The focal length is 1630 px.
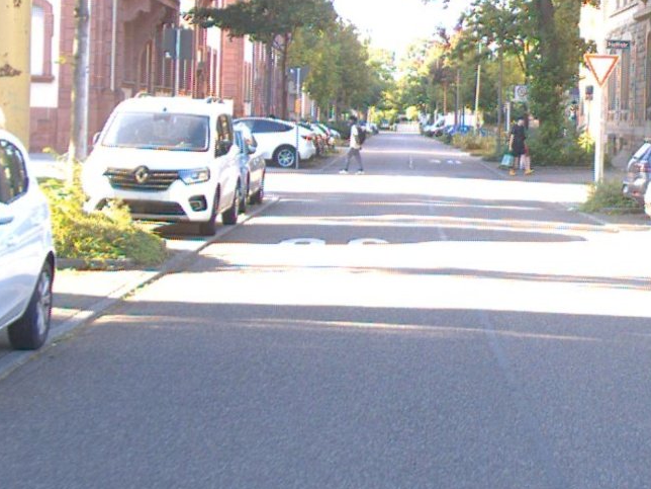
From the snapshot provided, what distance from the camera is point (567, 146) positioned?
197 ft

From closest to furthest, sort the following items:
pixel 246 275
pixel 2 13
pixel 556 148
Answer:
pixel 246 275
pixel 2 13
pixel 556 148

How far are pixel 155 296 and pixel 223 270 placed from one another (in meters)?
2.80

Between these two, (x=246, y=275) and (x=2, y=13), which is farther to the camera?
(x=2, y=13)

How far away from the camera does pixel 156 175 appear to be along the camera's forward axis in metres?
22.2

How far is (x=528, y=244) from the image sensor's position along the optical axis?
72.4 ft

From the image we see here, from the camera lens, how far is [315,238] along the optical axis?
22.6m

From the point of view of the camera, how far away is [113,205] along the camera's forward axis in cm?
2043

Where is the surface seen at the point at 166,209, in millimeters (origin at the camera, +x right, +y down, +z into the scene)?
(-2095, -464, 22403)

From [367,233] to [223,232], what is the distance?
6.64 ft

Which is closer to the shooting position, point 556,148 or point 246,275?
point 246,275

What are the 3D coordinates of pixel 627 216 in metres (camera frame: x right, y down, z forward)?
(5.45, -0.45, 29.35)

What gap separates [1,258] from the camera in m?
10.1

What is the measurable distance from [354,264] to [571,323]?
18.4 ft

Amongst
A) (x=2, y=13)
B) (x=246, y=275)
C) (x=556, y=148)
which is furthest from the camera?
(x=556, y=148)

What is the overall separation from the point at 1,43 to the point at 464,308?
67.6ft

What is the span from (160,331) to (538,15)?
162ft

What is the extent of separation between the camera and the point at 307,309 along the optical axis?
46.4 feet

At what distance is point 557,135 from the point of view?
60.5 meters

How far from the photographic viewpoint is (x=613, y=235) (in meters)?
24.8

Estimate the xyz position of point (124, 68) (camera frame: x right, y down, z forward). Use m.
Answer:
(-7.22, -6.14, 60.96)

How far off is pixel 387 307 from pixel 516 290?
6.79ft

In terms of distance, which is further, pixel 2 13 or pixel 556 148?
pixel 556 148
